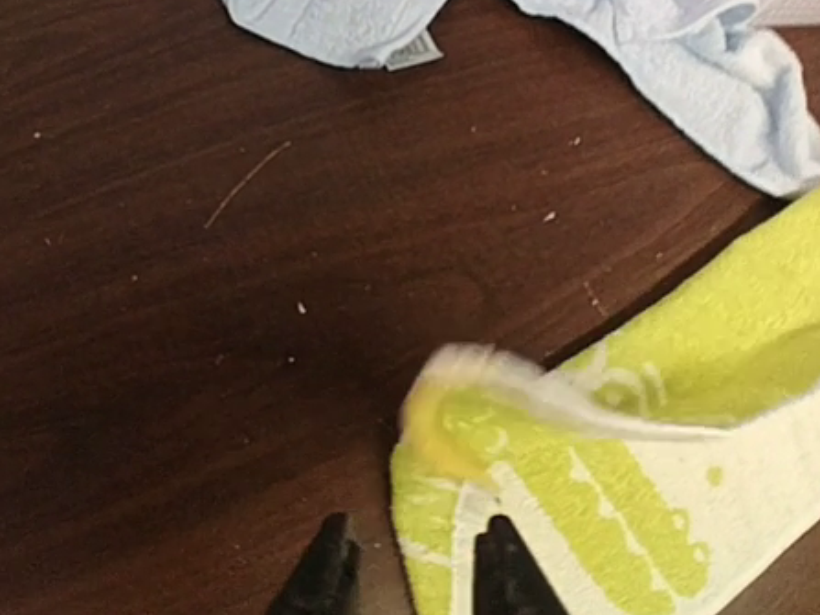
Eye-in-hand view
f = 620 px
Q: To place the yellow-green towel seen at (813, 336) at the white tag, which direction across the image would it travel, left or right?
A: Left
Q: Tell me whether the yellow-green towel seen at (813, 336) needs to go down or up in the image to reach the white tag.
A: Up
